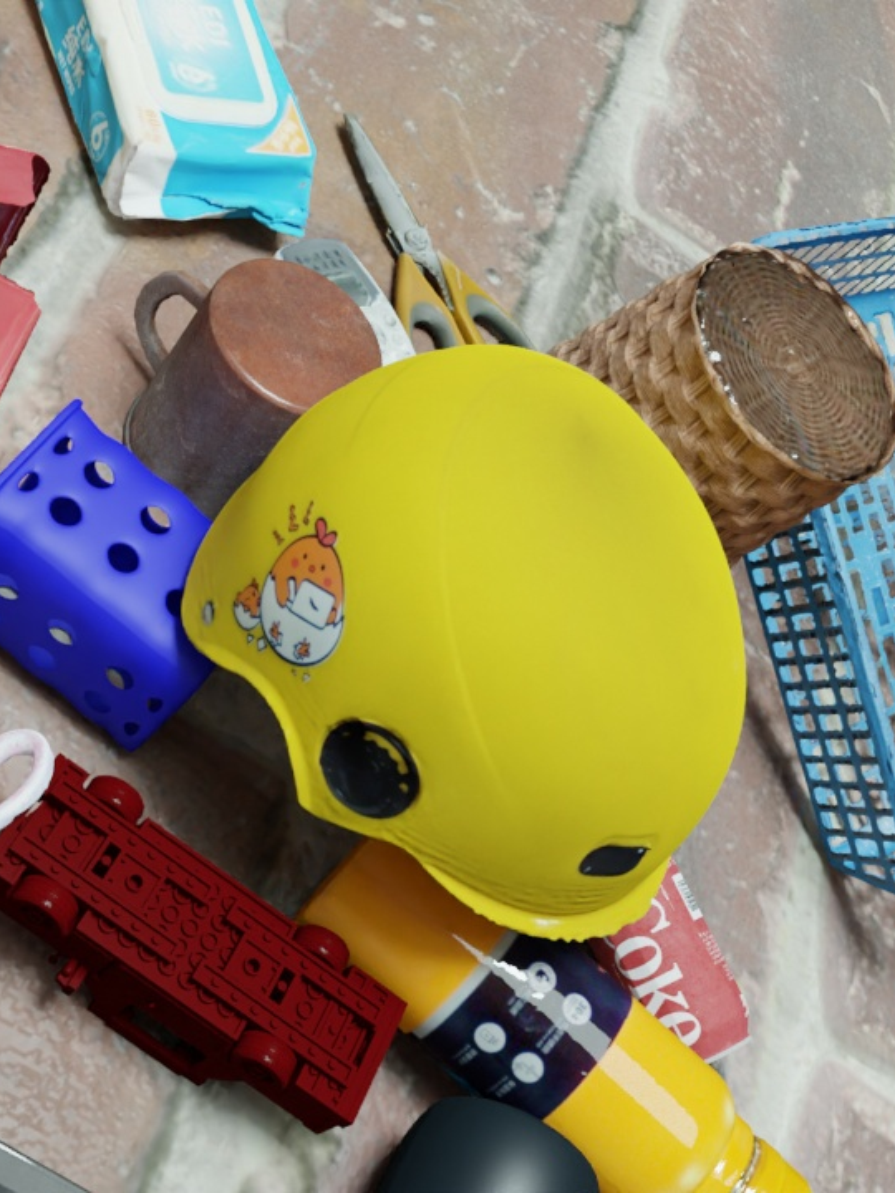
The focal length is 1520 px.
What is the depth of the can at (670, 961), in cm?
71.0
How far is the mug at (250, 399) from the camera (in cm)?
71.6
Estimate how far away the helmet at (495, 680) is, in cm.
58.7
